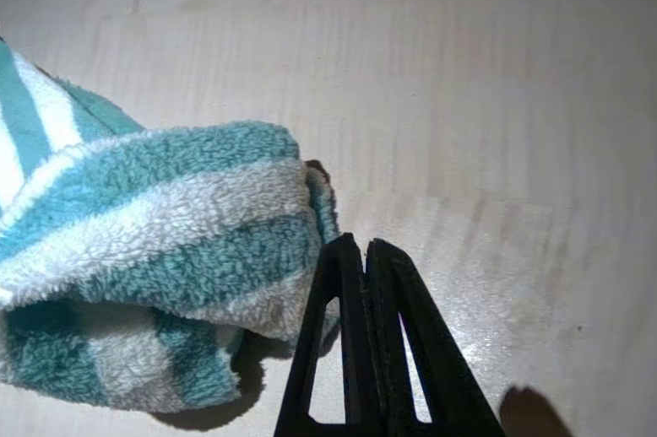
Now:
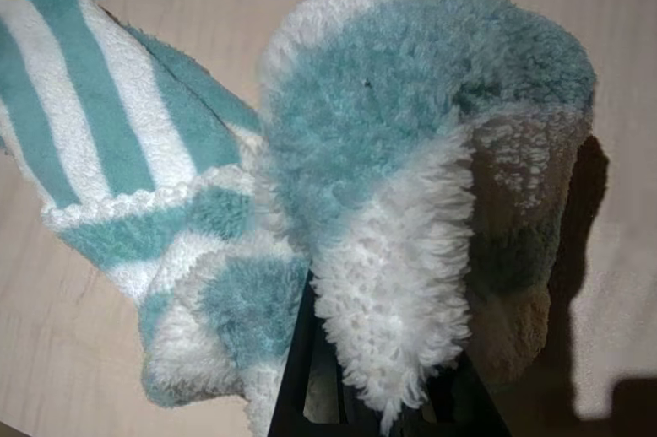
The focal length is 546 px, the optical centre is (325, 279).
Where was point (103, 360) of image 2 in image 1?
hidden
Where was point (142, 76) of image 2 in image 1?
[63, 113]
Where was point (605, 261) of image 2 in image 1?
[426, 228]
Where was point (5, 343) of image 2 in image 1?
out of view
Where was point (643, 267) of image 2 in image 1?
[455, 229]
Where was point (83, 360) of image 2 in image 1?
hidden
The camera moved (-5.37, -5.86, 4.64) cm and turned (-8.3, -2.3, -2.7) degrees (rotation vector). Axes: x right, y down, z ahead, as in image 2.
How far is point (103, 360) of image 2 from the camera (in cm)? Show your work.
In image 1: hidden, so can't triangulate
Depth: about 32.4 cm
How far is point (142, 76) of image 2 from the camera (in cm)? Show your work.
In image 1: (63, 113)
Lens distortion: small
Corrected for the turn = (63, 113) rotated by (8.3, 2.3, 2.7) degrees = (85, 14)
Parallax in y = 14 - 76 = -62 px
Pixels from centre = 14 - 279 = -265 px
Depth = (focal length * move down - pixels from centre * move ahead) / parallax = (546 * (-5.86) - (-265) * 4.64) / (-62) = (-3199.56 - (-1229.6)) / (-62) = -1969.96 / (-62) = 31.8 cm
